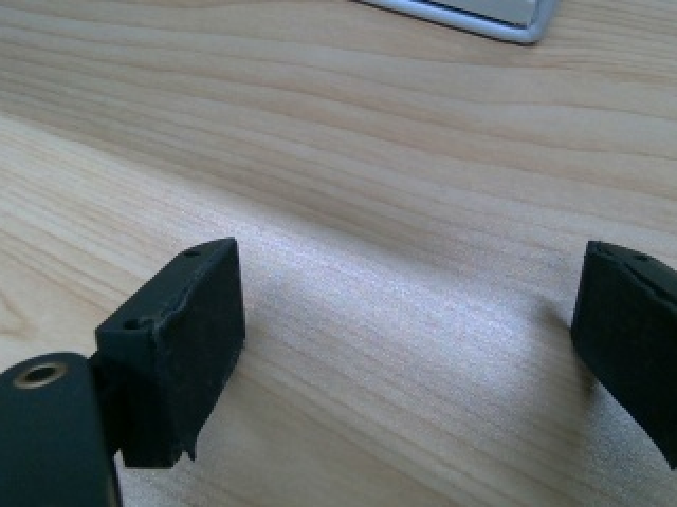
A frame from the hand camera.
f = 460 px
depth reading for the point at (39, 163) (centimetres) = 13
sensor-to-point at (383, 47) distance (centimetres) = 15
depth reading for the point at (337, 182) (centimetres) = 12
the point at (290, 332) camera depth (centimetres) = 11
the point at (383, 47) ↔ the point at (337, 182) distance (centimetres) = 6
